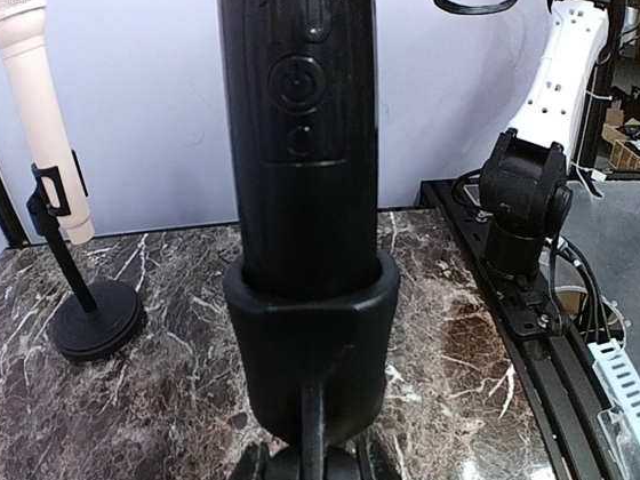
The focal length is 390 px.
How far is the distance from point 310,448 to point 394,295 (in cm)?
4.0

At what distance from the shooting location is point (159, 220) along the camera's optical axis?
0.60 metres

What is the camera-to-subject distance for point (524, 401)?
27.7 centimetres

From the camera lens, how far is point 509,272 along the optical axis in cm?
37.6

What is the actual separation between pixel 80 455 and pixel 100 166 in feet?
1.43

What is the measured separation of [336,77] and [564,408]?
1.078 ft

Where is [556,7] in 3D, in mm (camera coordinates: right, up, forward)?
(255, 251, 319)

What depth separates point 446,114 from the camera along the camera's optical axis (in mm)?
527

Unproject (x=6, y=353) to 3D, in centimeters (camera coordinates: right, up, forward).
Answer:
(-36.3, -13.0, 33.9)

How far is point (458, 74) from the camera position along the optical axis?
0.49 metres

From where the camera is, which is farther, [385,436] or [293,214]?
[385,436]

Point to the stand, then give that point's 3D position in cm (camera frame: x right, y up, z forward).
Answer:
(312, 352), at (-0.2, -2.5, 8.4)

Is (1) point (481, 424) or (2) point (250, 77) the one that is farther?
(1) point (481, 424)

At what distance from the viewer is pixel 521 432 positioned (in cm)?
25.5

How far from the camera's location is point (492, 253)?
0.38 metres

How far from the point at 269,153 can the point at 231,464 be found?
0.27 meters

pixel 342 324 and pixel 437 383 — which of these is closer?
pixel 342 324

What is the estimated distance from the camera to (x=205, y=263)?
458 millimetres
